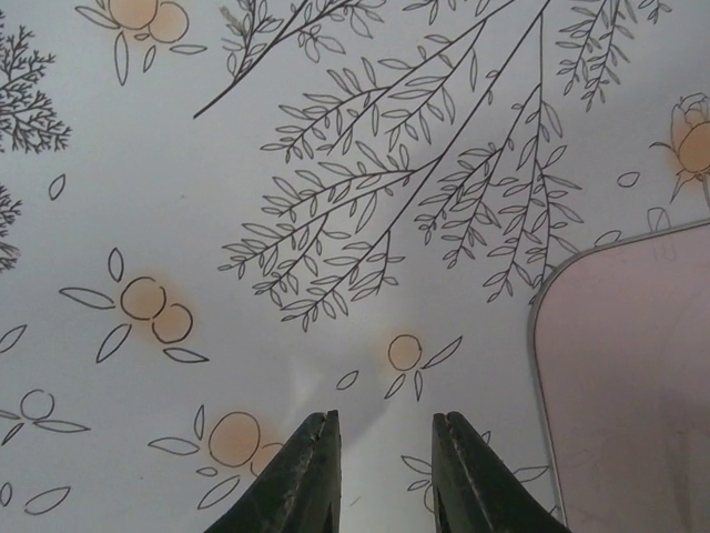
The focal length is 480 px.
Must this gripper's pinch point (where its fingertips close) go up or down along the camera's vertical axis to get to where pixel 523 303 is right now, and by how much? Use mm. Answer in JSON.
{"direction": "up", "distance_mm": 25}

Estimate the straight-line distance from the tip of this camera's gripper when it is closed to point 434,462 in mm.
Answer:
23

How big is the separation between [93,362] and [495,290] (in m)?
0.091

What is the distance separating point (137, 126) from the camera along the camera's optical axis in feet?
0.337

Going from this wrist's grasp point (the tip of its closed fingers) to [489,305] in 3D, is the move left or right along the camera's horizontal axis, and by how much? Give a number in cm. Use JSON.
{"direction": "right", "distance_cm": 2.6}

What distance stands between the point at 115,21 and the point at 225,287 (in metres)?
0.059

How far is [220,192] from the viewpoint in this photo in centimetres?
10.5

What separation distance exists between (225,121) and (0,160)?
0.046 metres

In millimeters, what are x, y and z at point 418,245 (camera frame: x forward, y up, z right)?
(110, 5, 15)

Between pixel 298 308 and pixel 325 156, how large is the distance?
34mm

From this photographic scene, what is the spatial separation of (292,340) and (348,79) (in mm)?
59

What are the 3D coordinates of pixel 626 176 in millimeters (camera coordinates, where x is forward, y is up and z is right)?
(114, 22, 67)

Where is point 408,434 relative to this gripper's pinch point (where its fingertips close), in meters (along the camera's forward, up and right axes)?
(0.018, -0.006, 0.007)

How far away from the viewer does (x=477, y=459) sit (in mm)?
69

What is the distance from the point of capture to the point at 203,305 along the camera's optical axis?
0.349ft

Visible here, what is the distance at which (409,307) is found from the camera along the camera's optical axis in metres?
0.111

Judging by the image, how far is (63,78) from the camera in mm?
101

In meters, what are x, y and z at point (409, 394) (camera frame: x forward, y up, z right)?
(0.112, -0.030, 0.013)

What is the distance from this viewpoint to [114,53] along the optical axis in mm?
101

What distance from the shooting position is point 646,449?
0.086m

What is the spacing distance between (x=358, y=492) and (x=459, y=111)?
9.2 centimetres

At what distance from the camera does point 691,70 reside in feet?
0.374
